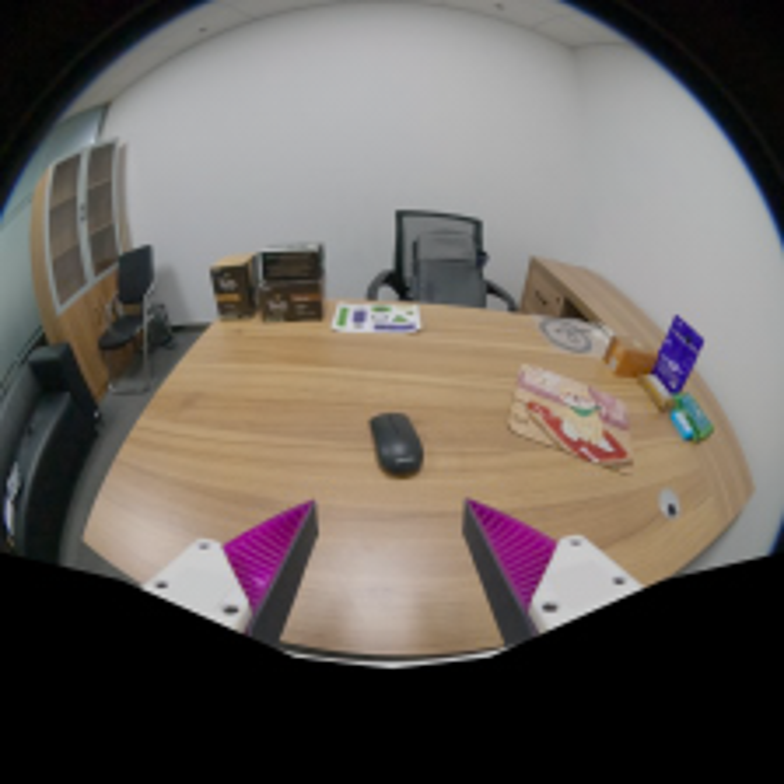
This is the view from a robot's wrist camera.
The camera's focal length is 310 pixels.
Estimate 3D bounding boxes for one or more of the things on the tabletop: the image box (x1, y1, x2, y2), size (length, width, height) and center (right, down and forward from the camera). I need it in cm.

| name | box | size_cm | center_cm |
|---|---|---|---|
| black computer mouse | [371, 413, 424, 476] | [9.4, 5.7, 3.3] | [0.5, 7.0, 41.0] |

